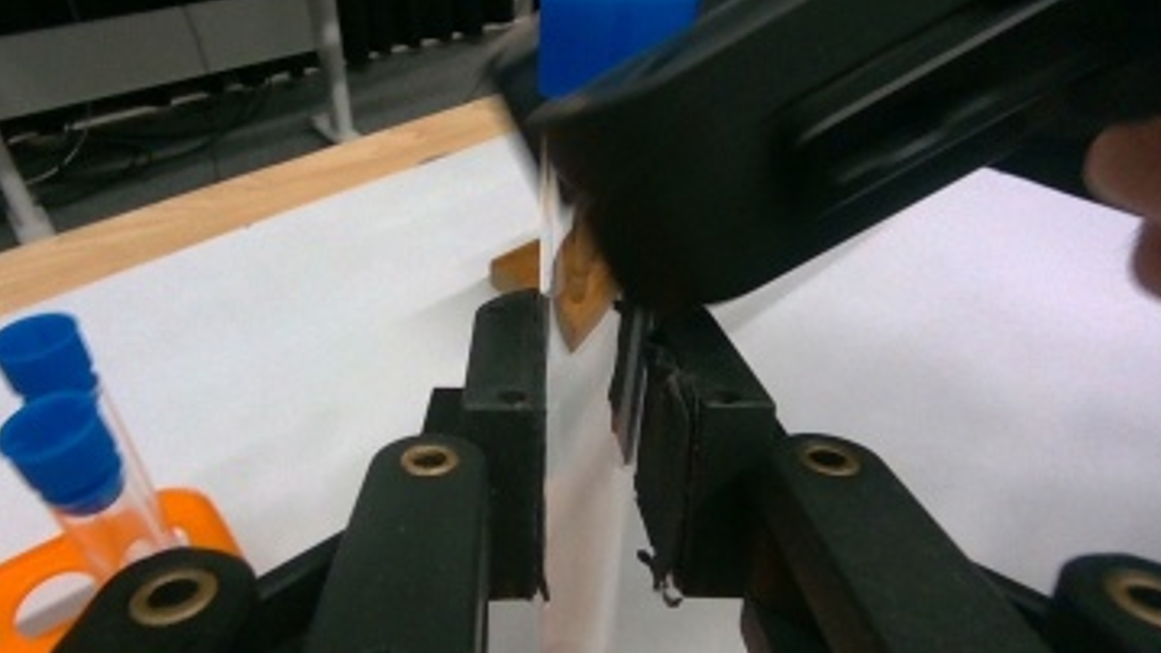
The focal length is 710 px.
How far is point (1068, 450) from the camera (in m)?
0.275
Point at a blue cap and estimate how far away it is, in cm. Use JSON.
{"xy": [56, 444], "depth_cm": 12.1}
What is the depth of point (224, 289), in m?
0.346
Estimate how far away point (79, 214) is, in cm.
158.9
